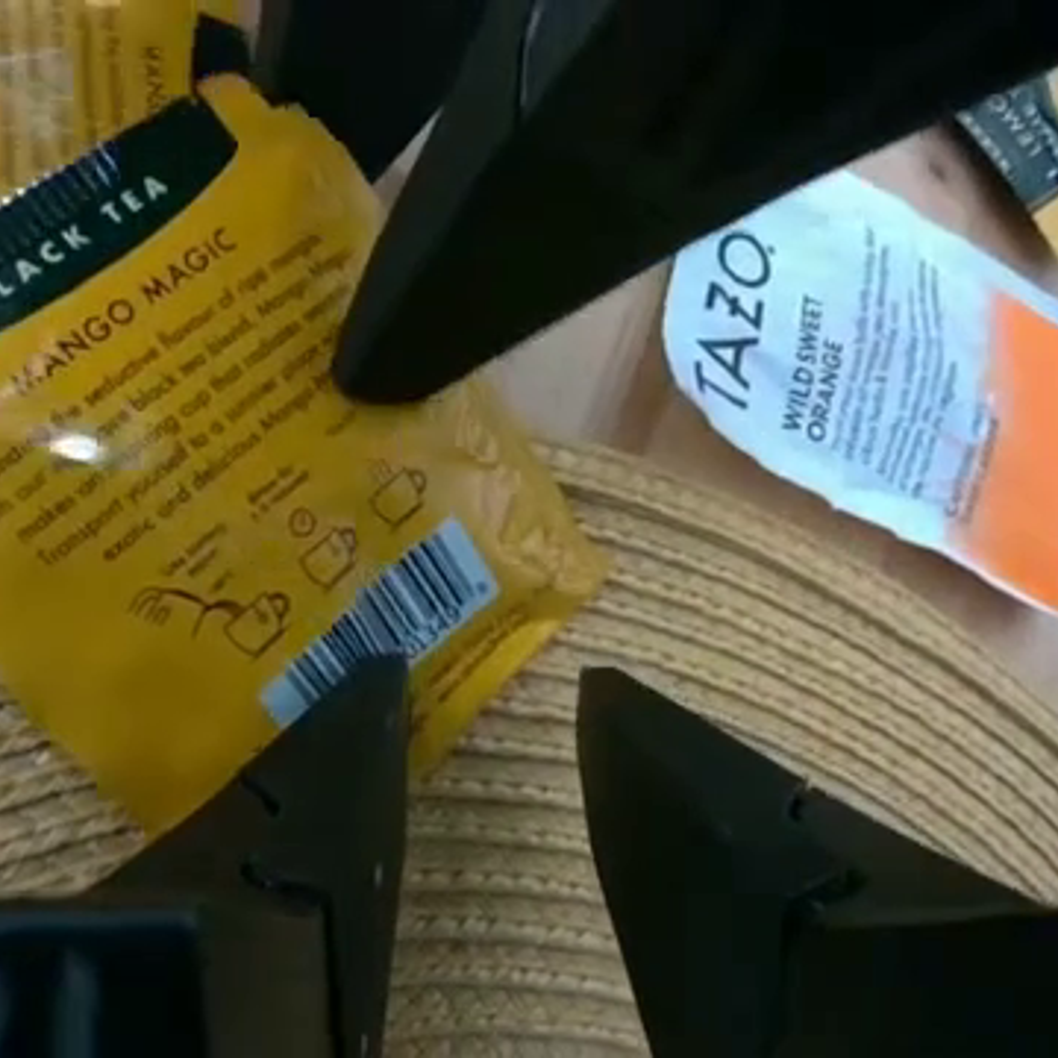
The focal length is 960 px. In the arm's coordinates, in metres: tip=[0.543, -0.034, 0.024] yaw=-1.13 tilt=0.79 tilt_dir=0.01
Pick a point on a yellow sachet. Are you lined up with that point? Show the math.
Yellow sachet: pixel (171, 530)
Spot straight below the gripper: (498, 703)
Gap right in the image: about -0.040 m
Gap up in the image: about 0.011 m
Image right, in the arm's axes = (cos(yaw), sin(yaw)) = (cos(-1.13), sin(-1.13)) = (0.427, -0.904)
Image up, in the arm's axes = (-sin(yaw), cos(yaw)) = (0.904, 0.427)
Move = gap right * image right + gap up * image up = -0.040 * (0.427, -0.904) + 0.011 * (0.904, 0.427) = (-0.007, 0.041) m
Goal = tip + move = (0.543, -0.034) + (-0.007, 0.041) = (0.536, 0.007) m
Length of the move = sqrt((-0.007)^2 + 0.041^2) = 0.042 m
Lined up (within 0.02 m)? 0.042 >= 0.02, so no
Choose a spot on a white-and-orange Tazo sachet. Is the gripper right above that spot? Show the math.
White-and-orange Tazo sachet: pixel (903, 365)
Spot straight below the gripper: (498, 703)
Gap right in the image: about 0.063 m
Gap up in the image: about 0.052 m
Image right, in the arm's axes = (cos(yaw), sin(yaw)) = (cos(-1.13), sin(-1.13)) = (0.427, -0.904)
Image up, in the arm's axes = (-sin(yaw), cos(yaw)) = (0.904, 0.427)
Move = gap right * image right + gap up * image up = 0.063 * (0.427, -0.904) + 0.052 * (0.904, 0.427) = (0.074, -0.035) m
Goal = tip + move = (0.543, -0.034) + (0.074, -0.035) = (0.617, -0.069) m
Length of the move = sqrt(0.074^2 + (-0.035)^2) = 0.082 m
Lined up (within 0.02 m)? 0.082 >= 0.02, so no
